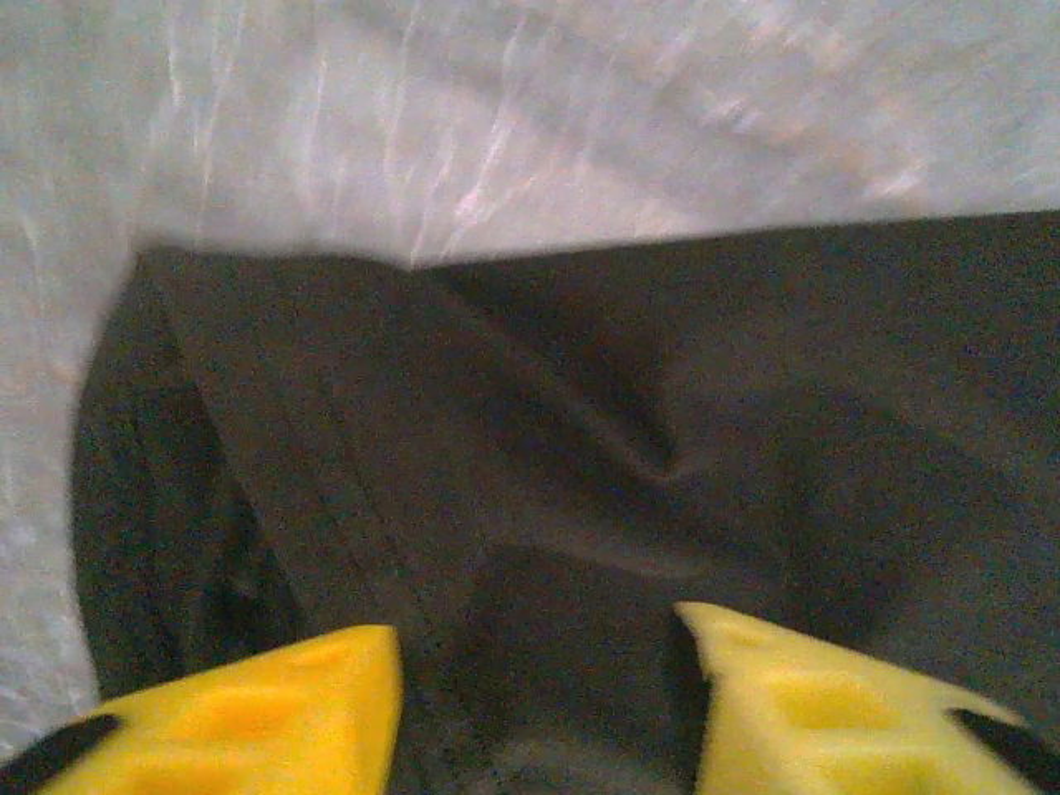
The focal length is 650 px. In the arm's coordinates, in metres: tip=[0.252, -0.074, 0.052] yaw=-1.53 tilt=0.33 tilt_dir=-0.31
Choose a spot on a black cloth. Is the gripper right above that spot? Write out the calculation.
Black cloth: pixel (499, 459)
Going straight down, the gripper lands at: (507, 537)
Gap right in the image ≈ -0.001 m
Gap up in the image ≈ 0.016 m
Image right, in the arm's axes = (cos(yaw), sin(yaw)) = (cos(-1.53), sin(-1.53)) = (0.041, -0.999)
Image up, in the arm's axes = (-sin(yaw), cos(yaw)) = (0.999, 0.041)
Move = gap right × image right + gap up × image up = -0.001 × (0.041, -0.999) + 0.016 × (0.999, 0.041) = (0.016, 0.002) m
New position = tip + move = (0.252, -0.074) + (0.016, 0.002) = (0.268, -0.072) m
Distance to move = √(0.016² + 0.002²) = 0.016 m
Lined up (within 0.02 m)? 0.016 < 0.02, so yes
